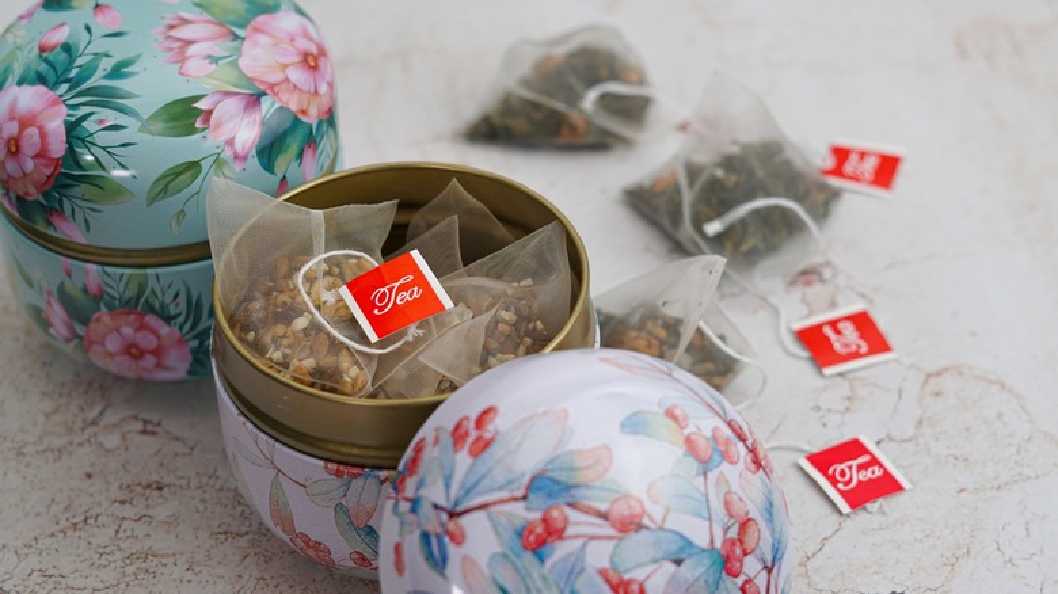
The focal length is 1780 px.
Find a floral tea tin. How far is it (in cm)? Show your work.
Position in the image: (360, 419)
Opposite edges: (270, 525), (490, 175)
Size in the image = √((490 - 270)² + (525 - 175)²) = 413 px
Actual size ≈ 8.3 cm
Distance from the camera = focal length · actual size / size in the image = 1780 · 8.3 / 413 = 35.8 cm
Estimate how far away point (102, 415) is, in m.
0.427
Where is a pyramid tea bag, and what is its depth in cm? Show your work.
Position in the image: (734, 183)
Opposite edges: (674, 159), (821, 219)
Size in the image = √((821 - 674)² + (219 - 159)²) = 159 px
Actual size ≈ 4.2 cm
Distance from the camera = focal length · actual size / size in the image = 1780 · 4.2 / 159 = 47.0 cm
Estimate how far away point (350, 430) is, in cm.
34.6
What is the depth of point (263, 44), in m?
0.396
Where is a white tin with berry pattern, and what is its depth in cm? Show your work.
Position in the image: (305, 494)
Opposite edges: (213, 372), (376, 553)
Size in the image = √((376 - 213)² + (553 - 372)²) = 244 px
Actual size ≈ 4.9 cm
Distance from the camera = focal length · actual size / size in the image = 1780 · 4.9 / 244 = 35.7 cm
